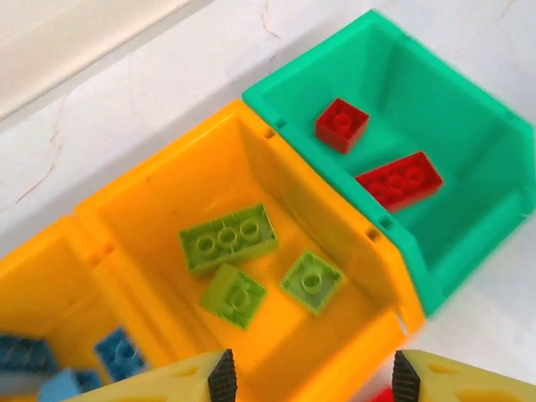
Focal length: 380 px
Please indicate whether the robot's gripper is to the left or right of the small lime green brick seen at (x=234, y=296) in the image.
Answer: Right.
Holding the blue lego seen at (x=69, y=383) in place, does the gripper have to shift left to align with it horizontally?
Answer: Yep.
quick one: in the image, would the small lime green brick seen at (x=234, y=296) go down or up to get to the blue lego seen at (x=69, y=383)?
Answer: Down.
